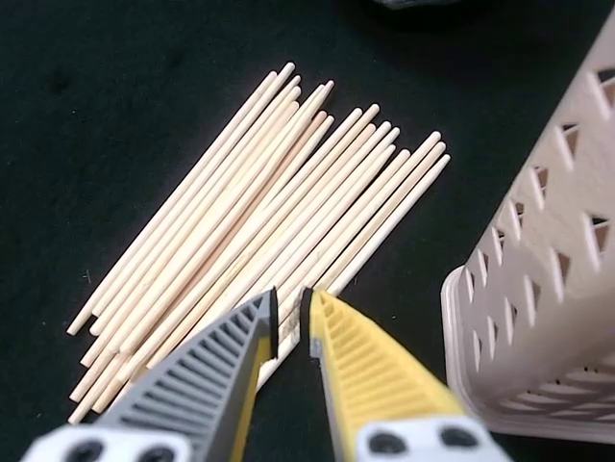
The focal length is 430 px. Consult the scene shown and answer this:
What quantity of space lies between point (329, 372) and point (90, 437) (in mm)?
54

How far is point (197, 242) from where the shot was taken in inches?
8.67

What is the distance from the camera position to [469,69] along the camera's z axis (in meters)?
0.291

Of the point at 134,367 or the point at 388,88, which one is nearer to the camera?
the point at 134,367

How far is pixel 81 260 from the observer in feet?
0.727

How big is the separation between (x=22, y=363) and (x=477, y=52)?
0.321 metres

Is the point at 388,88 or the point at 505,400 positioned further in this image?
the point at 388,88

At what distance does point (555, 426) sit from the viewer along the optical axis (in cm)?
16.1

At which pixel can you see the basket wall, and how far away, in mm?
(538,290), 115 mm

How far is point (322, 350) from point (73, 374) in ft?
0.433

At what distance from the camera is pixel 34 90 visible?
29.1 cm

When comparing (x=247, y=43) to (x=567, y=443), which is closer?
(x=567, y=443)

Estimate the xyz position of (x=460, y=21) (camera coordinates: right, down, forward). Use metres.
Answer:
(0.111, -0.151, 0.314)

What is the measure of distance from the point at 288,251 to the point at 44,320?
0.119 metres

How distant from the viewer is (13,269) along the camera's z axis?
0.219 m

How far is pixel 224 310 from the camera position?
7.94 inches

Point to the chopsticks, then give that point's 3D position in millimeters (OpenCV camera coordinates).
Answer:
(269, 221), at (-19, -5, 227)

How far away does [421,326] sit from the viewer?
201 mm

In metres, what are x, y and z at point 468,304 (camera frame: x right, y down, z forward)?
(0.066, 0.030, 0.179)
